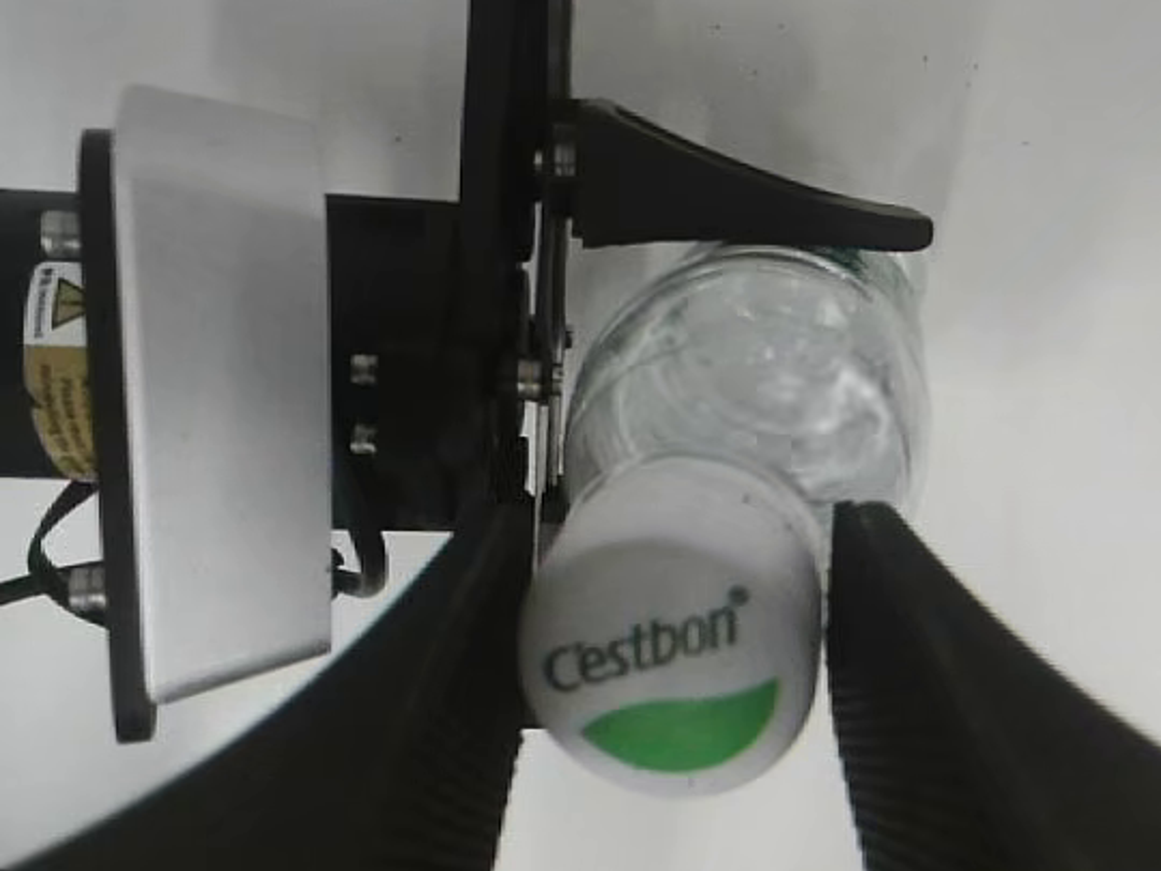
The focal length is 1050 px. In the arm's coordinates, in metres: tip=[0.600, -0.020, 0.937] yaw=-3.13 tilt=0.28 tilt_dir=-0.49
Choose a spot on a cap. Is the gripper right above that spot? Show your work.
Cap: at (678, 616)
Where the gripper would land: (684, 581)
Gap right in the picture ≈ 0.003 m
Gap up in the picture ≈ 0.007 m, after correcting for the viewing angle (in raw pixels, the point is below the landing spot)
Picture right, in the arm's axes = (cos(yaw), sin(yaw)) = (cos(-3.13), sin(-3.13)) = (-1.000, -0.012)
Picture up, in the arm's axes = (-sin(yaw), cos(yaw)) = (0.012, -1.000)
Move = gap right × picture right + gap up × picture up = 0.003 × (-1.000, -0.012) + 0.007 × (0.012, -1.000) = (-0.003, -0.007) m
Target = tip + move = (0.600, -0.020) + (-0.003, -0.007) = (0.597, -0.027) m
Length of the move = √((-0.003)² + (-0.007)²) = 0.008 m
Lined up (within 0.02 m)? 0.008 < 0.02, so yes
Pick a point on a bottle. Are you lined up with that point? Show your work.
Bottle: at (753, 368)
Where the gripper would land: (684, 581)
Gap right in the picture ≈ 0.001 m
Gap up in the picture ≈ 0.015 m
Picture right, in the arm's axes = (cos(yaw), sin(yaw)) = (cos(-3.13), sin(-3.13)) = (-1.000, -0.012)
Picture up, in the arm's axes = (-sin(yaw), cos(yaw)) = (0.012, -1.000)
Move = gap right × picture right + gap up × picture up = 0.001 × (-1.000, -0.012) + 0.015 × (0.012, -1.000) = (-0.001, -0.015) m
Target = tip + move = (0.600, -0.020) + (-0.001, -0.015) = (0.599, -0.035) m
Length of the move = √((-0.001)² + (-0.015)²) = 0.015 m
Lined up (within 0.02 m)? 0.015 < 0.02, so yes
